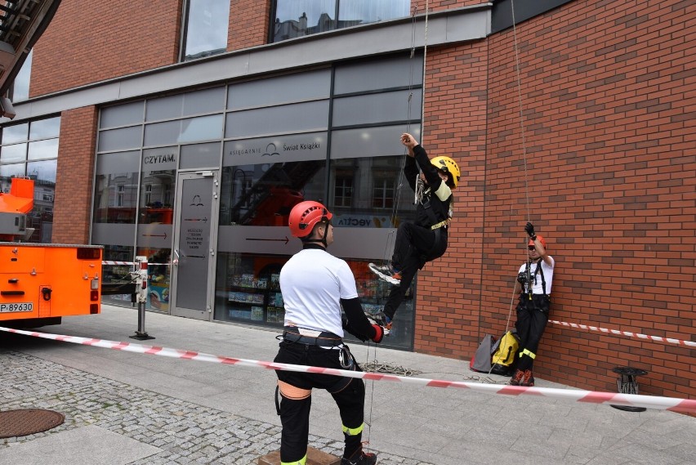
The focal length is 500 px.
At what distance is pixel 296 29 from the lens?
963 cm

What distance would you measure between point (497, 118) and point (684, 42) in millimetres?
2419

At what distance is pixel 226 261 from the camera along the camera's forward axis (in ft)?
33.5

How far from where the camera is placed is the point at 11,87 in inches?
241

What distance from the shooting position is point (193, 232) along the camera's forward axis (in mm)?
10719

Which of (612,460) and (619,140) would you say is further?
(619,140)

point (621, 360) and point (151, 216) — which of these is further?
point (151, 216)

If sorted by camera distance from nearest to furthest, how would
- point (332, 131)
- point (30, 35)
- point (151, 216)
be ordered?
point (30, 35), point (332, 131), point (151, 216)

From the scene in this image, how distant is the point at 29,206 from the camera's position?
25.7ft

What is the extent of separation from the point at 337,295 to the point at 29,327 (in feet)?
23.5

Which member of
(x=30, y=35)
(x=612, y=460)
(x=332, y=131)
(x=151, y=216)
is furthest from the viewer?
(x=151, y=216)

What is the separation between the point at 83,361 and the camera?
668cm

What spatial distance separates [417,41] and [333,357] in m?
6.38

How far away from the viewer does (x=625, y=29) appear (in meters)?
5.93

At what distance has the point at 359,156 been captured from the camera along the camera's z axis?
28.4 ft

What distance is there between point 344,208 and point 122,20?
776 cm

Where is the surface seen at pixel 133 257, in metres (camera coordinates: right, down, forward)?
(-5.00, 0.57, 11.72)

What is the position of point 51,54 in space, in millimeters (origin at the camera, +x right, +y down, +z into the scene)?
(-7953, -4770, 13469)

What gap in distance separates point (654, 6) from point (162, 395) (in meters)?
6.90

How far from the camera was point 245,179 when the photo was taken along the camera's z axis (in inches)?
397

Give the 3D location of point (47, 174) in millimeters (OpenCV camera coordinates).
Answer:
(-8134, -1571, 13625)

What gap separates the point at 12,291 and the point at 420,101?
649 cm

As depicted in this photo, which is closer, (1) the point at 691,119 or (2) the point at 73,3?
(1) the point at 691,119
